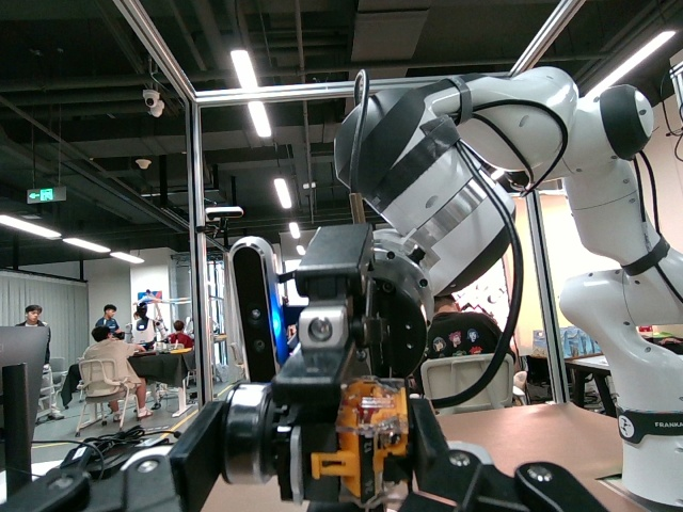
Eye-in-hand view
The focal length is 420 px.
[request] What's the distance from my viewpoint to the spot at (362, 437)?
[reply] 13.1 centimeters
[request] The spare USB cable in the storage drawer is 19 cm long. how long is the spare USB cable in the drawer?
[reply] The spare USB cable is 19 cm long.
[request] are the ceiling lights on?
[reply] yes, they're on
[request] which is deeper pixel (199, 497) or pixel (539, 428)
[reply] pixel (539, 428)
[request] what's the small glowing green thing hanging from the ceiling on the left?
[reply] an exit sign
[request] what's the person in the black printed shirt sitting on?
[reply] a white chair
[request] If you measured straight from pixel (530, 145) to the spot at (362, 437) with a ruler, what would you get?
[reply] 42.9 centimeters
